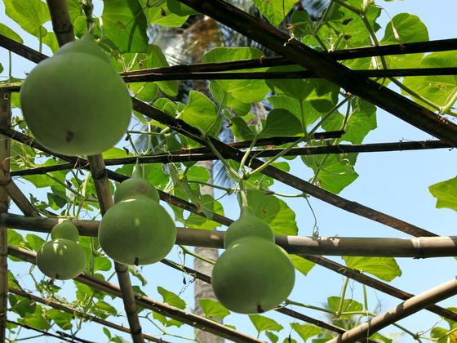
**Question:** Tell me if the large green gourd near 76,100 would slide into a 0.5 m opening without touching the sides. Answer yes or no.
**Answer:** yes

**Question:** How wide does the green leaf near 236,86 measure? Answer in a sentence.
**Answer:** The green leaf near 236,86 measures 0.17 m across.

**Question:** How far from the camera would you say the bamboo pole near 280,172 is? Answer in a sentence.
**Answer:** The bamboo pole near 280,172 sits 2.49 m from the camera.

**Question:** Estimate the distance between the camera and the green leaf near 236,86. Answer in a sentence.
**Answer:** From the lens, the green leaf near 236,86 is about 2.35 m away.

